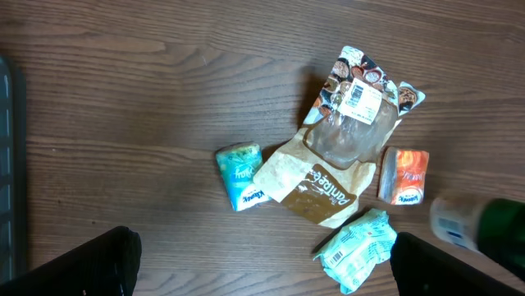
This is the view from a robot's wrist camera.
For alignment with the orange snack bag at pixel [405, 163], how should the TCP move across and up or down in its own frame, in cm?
Right 18.8 cm, down 9.9 cm.
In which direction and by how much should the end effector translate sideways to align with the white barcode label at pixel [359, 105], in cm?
Right 10.7 cm.
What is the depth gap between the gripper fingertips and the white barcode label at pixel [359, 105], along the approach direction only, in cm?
21.7 cm.
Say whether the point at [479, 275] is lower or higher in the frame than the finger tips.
Lower.
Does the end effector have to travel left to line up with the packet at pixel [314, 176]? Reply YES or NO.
NO.
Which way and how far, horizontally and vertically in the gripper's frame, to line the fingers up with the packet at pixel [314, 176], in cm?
Right 5.9 cm, down 9.1 cm.
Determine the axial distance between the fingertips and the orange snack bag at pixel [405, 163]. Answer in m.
0.237 m.
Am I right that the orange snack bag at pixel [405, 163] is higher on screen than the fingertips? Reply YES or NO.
YES.
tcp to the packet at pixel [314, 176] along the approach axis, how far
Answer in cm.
19.1 cm.
